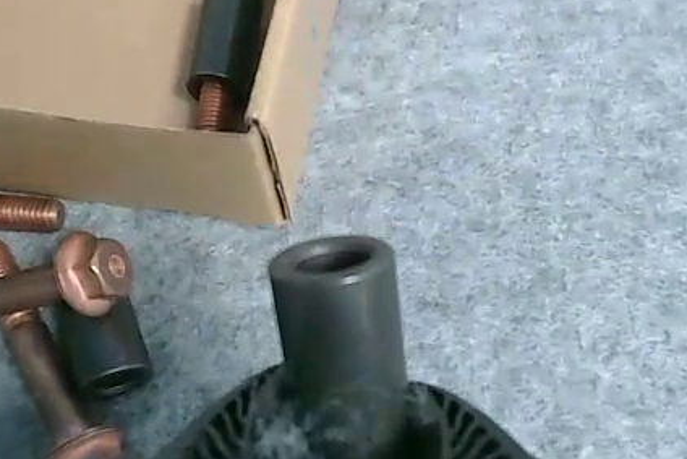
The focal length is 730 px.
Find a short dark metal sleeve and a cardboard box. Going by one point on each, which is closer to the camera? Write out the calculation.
Short dark metal sleeve: at (336, 289), depth ≈ 10.2 cm
Cardboard box: at (29, 5), depth ≈ 23.2 cm
Compare the depths: 10.2 < 23.2
Closer: short dark metal sleeve
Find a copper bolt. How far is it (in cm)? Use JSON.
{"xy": [88, 276], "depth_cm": 16.7}
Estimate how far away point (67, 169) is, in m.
0.19
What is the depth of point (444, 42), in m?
0.23
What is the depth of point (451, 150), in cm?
21.9
